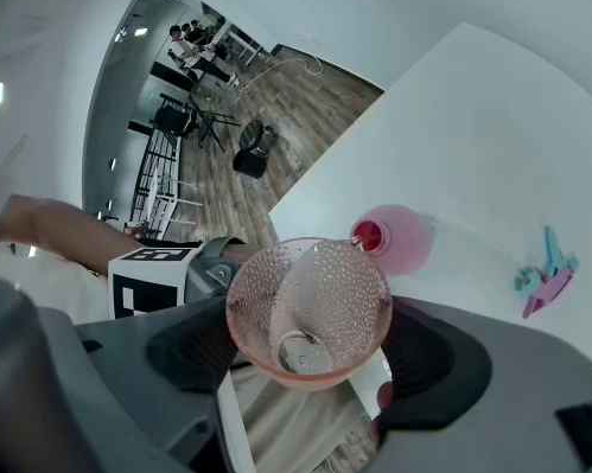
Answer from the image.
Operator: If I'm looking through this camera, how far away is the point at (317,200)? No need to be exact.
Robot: 34 cm
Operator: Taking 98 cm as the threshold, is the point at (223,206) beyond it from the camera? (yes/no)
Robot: yes
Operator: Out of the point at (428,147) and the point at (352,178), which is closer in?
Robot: the point at (428,147)
